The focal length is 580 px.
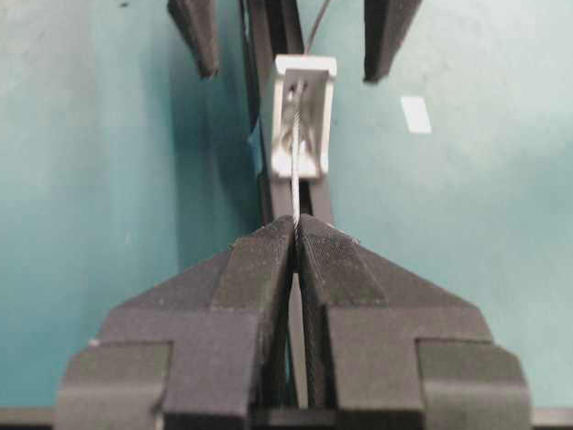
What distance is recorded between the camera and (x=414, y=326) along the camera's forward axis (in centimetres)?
6.5

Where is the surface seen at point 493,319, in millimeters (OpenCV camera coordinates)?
(37, 18, 104)

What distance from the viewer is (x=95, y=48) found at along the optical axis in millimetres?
235

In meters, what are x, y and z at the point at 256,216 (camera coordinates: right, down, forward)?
(-0.011, 0.001, 0.218)

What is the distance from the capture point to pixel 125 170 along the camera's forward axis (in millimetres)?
215

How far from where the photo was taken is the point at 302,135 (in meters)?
0.190

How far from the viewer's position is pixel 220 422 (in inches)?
2.19

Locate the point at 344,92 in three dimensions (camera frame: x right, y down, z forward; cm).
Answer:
(2.5, -5.3, 25.3)

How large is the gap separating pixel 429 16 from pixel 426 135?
0.071 m

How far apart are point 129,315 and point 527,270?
80mm

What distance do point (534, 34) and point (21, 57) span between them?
24.1 cm

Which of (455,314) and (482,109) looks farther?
(482,109)

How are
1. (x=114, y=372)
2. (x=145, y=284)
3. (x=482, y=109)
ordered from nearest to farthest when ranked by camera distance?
(x=114, y=372) < (x=145, y=284) < (x=482, y=109)

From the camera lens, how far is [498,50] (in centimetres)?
28.4

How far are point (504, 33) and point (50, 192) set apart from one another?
225mm

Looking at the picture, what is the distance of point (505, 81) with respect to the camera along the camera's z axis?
276 mm

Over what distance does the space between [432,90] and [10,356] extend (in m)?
0.219

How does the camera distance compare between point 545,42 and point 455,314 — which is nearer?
point 455,314

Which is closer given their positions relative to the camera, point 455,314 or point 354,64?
point 455,314

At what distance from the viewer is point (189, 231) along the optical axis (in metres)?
0.210

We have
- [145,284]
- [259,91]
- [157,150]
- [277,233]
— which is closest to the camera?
[277,233]

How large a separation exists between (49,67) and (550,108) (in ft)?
0.730

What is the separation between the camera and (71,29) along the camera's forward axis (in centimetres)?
23.6
